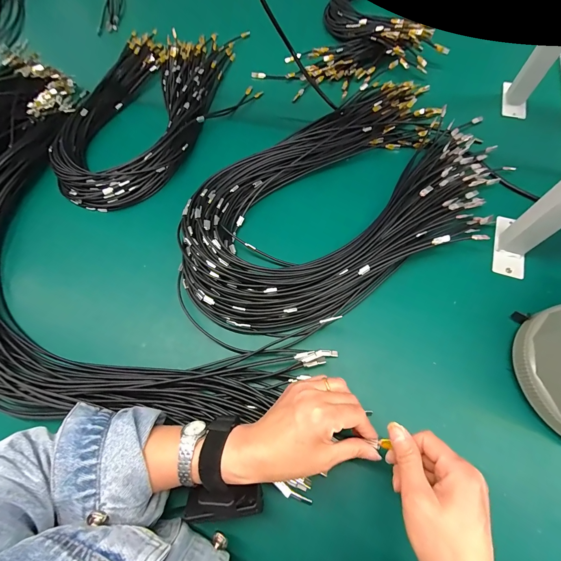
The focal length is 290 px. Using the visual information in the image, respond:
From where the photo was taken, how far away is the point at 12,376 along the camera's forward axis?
1.194ft

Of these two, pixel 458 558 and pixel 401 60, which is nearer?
pixel 458 558

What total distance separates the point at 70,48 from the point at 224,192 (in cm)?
106.1

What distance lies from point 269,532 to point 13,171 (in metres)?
0.683

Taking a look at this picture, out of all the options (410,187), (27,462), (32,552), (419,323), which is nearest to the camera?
(32,552)

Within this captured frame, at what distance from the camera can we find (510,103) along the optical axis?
1.762ft

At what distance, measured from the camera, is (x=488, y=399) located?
13.21 inches

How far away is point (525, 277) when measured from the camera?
1.298 feet

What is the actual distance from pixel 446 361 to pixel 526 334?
9.3 cm

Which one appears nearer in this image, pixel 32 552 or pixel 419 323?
pixel 32 552

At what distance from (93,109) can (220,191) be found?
380 millimetres

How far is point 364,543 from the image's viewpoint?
283mm

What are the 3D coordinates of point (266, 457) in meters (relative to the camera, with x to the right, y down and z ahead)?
(-0.012, 0.149, 0.244)

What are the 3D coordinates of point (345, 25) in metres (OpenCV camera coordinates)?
(0.149, -0.588, 0.667)

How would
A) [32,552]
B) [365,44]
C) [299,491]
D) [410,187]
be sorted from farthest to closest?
[365,44]
[410,187]
[299,491]
[32,552]

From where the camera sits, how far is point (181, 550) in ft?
0.750

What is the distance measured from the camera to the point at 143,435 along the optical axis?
0.274 metres

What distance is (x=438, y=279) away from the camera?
1.327ft

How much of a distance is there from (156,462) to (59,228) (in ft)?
1.433

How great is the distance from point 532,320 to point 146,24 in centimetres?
114.5

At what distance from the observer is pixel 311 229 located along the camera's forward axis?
0.508m

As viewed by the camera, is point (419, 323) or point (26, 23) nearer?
point (419, 323)

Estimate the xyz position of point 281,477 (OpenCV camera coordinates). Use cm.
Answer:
(0.1, 16.6, 24.4)
